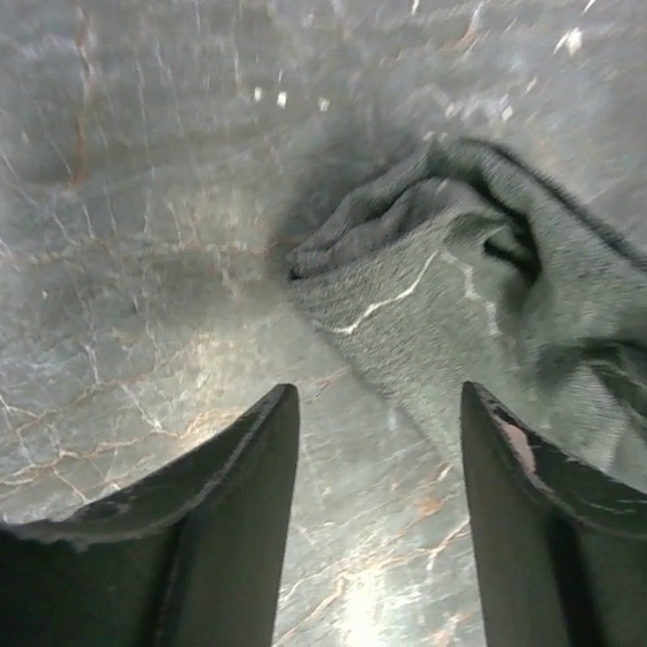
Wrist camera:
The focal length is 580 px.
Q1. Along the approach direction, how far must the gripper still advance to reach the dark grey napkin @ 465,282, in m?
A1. 0.052 metres from the fingertips.

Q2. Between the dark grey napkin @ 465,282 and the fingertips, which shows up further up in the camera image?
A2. In the camera image, the dark grey napkin @ 465,282 appears further up.

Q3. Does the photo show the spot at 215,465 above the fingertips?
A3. No.

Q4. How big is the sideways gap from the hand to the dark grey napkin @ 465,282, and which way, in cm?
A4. Should be 2.9 centimetres right.

